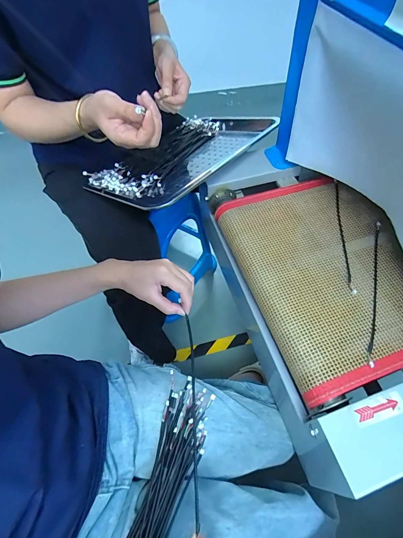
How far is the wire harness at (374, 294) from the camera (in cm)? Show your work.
Edge pixels: (379, 221), (370, 367)
Real span ≈ 24.1 cm
Span in pixels = √((379 − 370)² + (367 − 221)²) = 146 px
Focal length ≈ 280 px
Distance from the camera = focal length × real span / span in pixels = 280 × 24.1 / 146 = 46.2 cm
